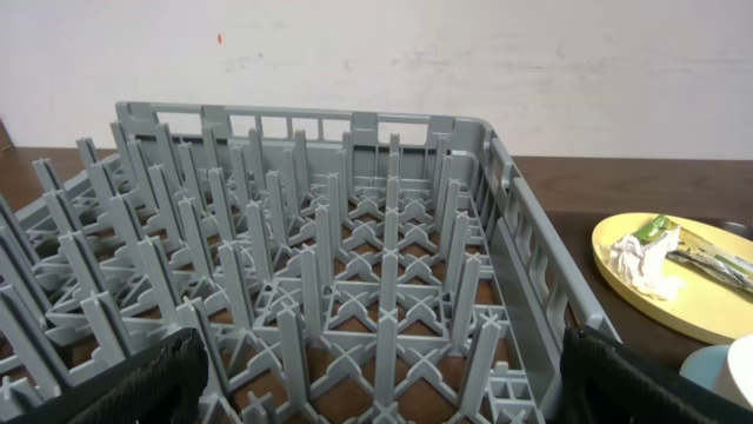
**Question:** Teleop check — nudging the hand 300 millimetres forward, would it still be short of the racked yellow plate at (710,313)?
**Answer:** No.

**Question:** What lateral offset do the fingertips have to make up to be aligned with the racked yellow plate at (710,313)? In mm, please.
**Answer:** right: 286

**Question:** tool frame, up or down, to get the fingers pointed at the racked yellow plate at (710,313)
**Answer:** down

